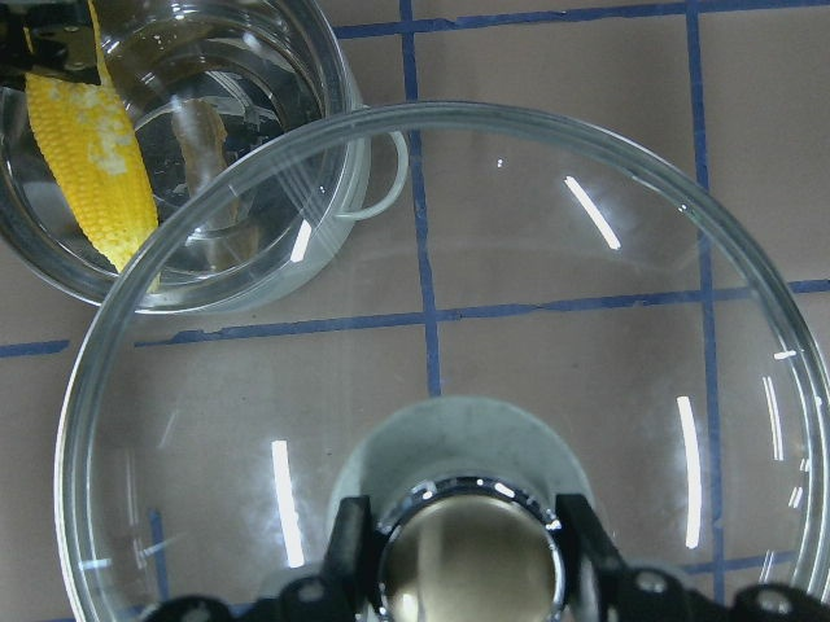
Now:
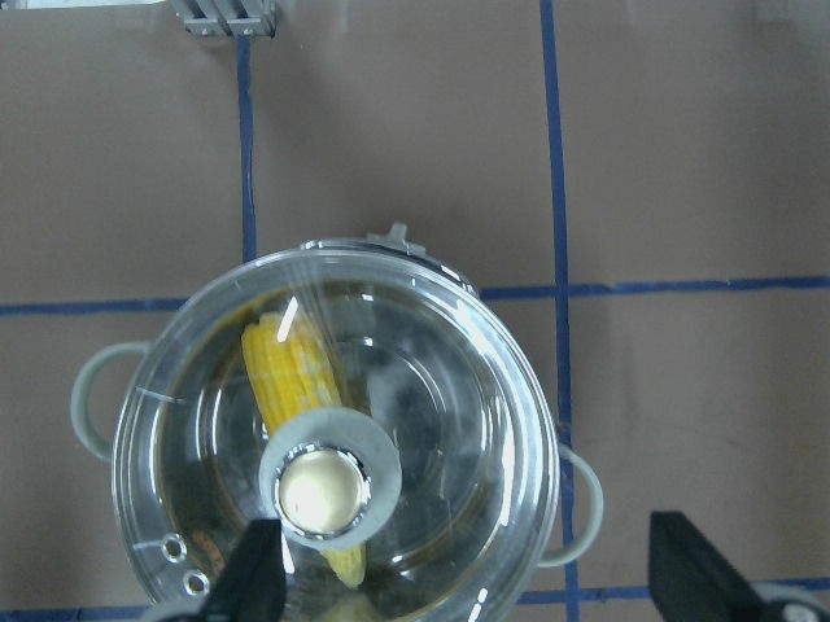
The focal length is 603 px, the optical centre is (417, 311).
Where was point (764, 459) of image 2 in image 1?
[604, 181]
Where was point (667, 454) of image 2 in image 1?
[512, 180]
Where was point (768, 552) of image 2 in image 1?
[610, 268]
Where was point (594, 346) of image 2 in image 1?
[439, 81]
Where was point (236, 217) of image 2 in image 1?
out of view
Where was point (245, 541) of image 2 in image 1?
on the gripper
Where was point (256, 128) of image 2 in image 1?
out of view
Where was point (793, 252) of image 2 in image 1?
out of view
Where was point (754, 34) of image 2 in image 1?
out of view
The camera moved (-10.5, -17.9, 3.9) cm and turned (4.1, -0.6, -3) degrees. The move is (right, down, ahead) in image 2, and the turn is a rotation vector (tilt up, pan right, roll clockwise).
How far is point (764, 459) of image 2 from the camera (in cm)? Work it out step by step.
Same point in image 1: (604, 181)
Lens distortion: small
With the camera's turn undone = (604, 181) rotated by (-4.1, 0.6, 3) degrees = (614, 235)
Parallax in y = 235 - 459 = -224 px
Pixels from centre = 235 - 311 = -76 px
Depth = (focal length * move down - pixels from centre * move ahead) / parallax = (603 * (-17.9) - (-76) * 3.9) / (-224) = (-10793.7 - (-296.4)) / (-224) = -10497.3 / (-224) = 46.9 cm
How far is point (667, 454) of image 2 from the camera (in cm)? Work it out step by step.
Same point in image 1: (512, 180)
Lens distortion: small
With the camera's turn undone = (512, 180) rotated by (-4.1, 0.6, 3) degrees = (523, 230)
Parallax in y = 230 - 454 = -224 px
Pixels from centre = 230 - 311 = -81 px
Depth = (focal length * move down - pixels from centre * move ahead) / parallax = (603 * (-17.9) - (-81) * 3.9) / (-224) = (-10793.7 - (-315.9)) / (-224) = -10477.8 / (-224) = 46.8 cm
